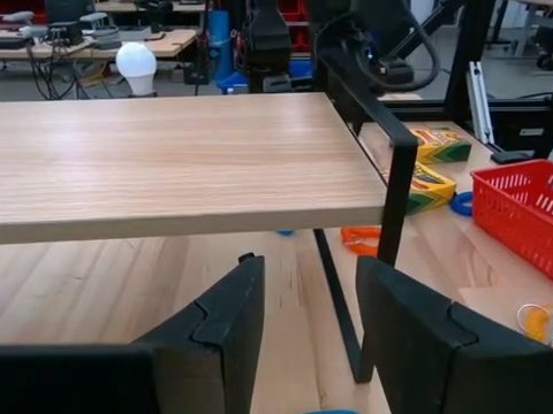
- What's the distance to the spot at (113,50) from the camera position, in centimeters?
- Around 170.3 cm.
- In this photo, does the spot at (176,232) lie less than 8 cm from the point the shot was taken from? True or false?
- False.
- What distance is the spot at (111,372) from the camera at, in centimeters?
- Around 3.5 cm.
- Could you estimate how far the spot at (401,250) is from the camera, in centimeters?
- Around 38.3 cm.
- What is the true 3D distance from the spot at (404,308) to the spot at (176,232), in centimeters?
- Around 13.0 cm.
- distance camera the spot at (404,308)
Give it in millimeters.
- Around 73 mm.
